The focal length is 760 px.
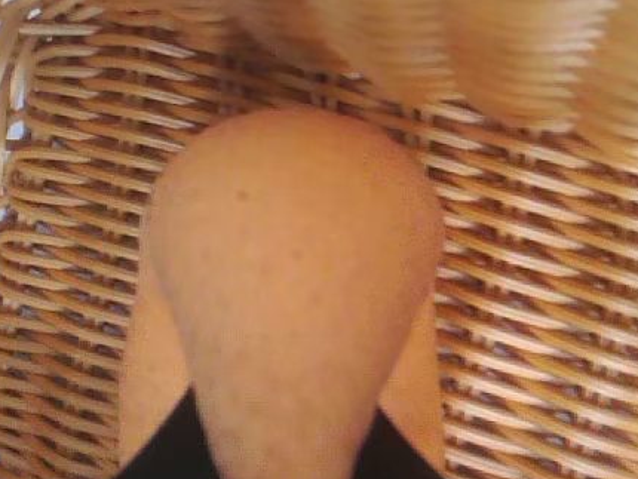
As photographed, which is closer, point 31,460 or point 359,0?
point 359,0

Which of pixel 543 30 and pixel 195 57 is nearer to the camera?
pixel 543 30

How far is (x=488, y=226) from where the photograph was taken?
15.2cm

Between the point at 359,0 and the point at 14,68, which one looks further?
the point at 14,68

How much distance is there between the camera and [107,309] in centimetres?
17.6

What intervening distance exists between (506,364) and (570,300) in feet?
0.058

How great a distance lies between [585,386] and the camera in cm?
15.2

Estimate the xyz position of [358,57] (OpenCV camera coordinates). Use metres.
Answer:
(0.008, -0.034, 0.138)

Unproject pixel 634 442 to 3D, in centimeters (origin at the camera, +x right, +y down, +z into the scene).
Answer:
(6.0, 3.9, 15.1)

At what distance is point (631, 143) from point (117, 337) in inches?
4.61

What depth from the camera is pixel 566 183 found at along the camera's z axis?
147mm

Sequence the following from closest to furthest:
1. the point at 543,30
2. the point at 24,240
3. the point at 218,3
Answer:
1. the point at 543,30
2. the point at 218,3
3. the point at 24,240

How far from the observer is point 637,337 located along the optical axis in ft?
0.486

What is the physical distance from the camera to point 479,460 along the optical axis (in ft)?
0.517

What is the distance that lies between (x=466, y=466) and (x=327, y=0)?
9.8 centimetres

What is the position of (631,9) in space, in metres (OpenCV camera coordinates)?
(0.038, -0.028, 0.093)

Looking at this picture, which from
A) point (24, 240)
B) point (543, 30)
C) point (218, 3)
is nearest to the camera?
point (543, 30)

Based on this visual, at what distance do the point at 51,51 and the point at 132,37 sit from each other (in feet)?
0.071

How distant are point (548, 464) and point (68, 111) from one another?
5.03 inches

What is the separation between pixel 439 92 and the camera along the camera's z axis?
0.467ft

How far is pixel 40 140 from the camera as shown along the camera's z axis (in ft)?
0.574

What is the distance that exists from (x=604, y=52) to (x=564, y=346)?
0.065 metres

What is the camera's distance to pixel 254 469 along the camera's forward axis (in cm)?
8.2
